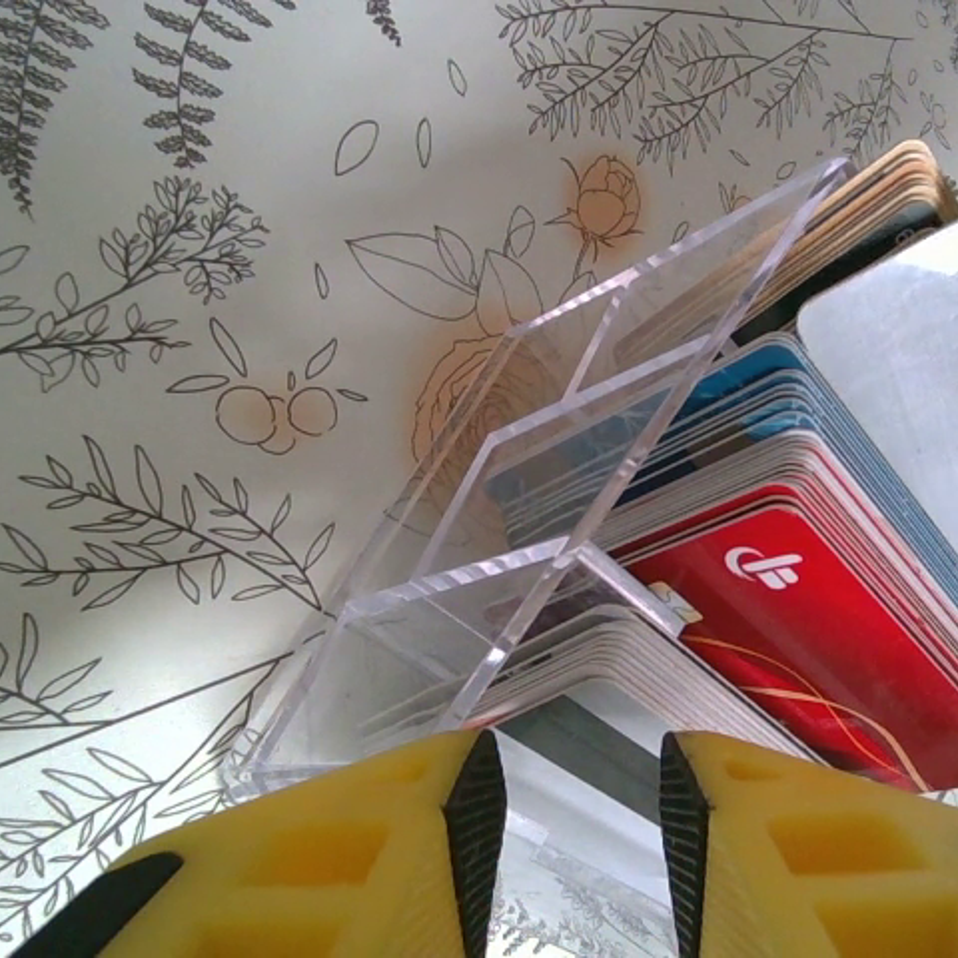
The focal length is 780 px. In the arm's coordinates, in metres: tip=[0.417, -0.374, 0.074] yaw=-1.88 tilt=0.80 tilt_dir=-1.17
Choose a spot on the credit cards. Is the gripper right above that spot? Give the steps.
Credit cards: at (819, 579)
Where the gripper would land: (528, 743)
Gap right in the image ≈ 0.031 m
Gap up in the image ≈ 0.020 m
Image right, in the arm's axes = (cos(yaw), sin(yaw)) = (cos(-1.88), sin(-1.88)) = (-0.304, -0.953)
Image up, in the arm's axes = (-sin(yaw), cos(yaw)) = (0.953, -0.304)
Move = gap right × image right + gap up × image up = 0.031 × (-0.304, -0.953) + 0.020 × (0.953, -0.304) = (0.010, -0.036) m
New position = tip + move = (0.417, -0.374) + (0.010, -0.036) = (0.427, -0.410) m
Distance to move = √(0.010² + (-0.036)²) = 0.037 m
Lined up (within 0.02 m)? 0.037 ≥ 0.02, so no
